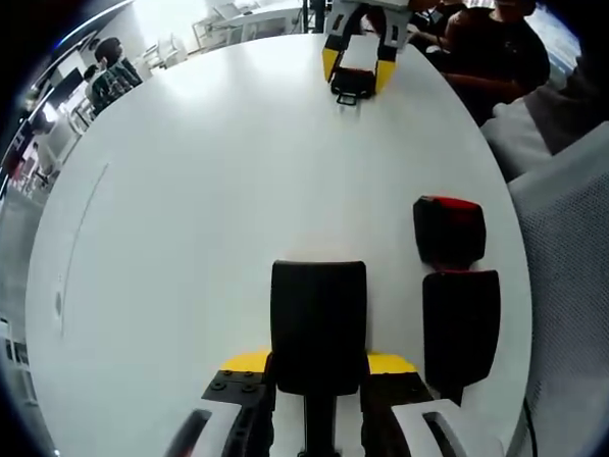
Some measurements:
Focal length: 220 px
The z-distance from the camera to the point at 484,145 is 18.5 centimetres.
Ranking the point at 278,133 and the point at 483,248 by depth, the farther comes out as the point at 278,133.
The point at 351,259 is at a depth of 14.4 centimetres.
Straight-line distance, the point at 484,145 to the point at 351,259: 23.2 centimetres.
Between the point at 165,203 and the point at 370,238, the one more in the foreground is the point at 370,238.
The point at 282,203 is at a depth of 16.8 centimetres.
